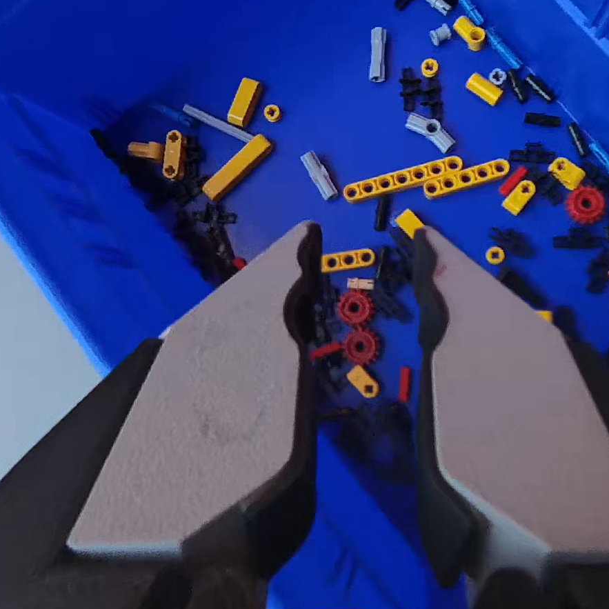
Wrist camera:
Is the surface at (414, 99) less than 0.5 meters out from the lens? -> yes
If I drew a straight line from the surface at (236, 422) to the surface at (530, 570), how long would it be? -> 0.042 meters
Are the camera and the surface at (498, 111) separated by more than 0.2 meters? -> yes
Give the depth of the surface at (530, 570) relative to the camera. -> 0.062 meters
Looking at this photo, what's the depth of the surface at (23, 215)? -> 0.191 meters
How far from the camera would you say the surface at (592, 561) is? -> 0.060 meters
Give me the range from the camera to the surface at (236, 422). -> 0.081 meters
